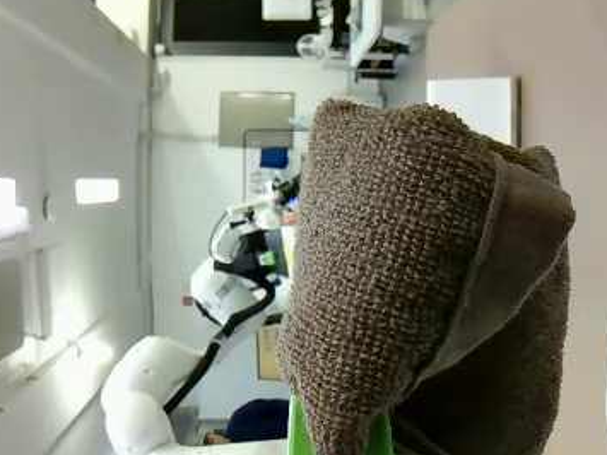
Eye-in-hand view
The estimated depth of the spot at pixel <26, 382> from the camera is 311.5cm.
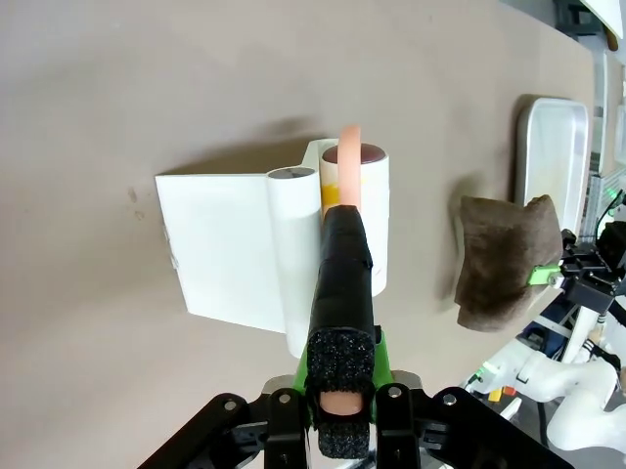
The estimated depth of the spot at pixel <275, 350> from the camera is 30.4cm.
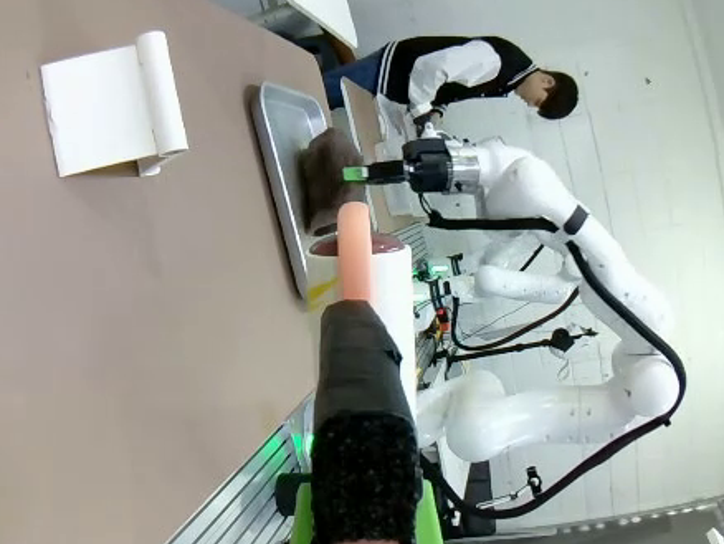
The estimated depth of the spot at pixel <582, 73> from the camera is 346.2cm.
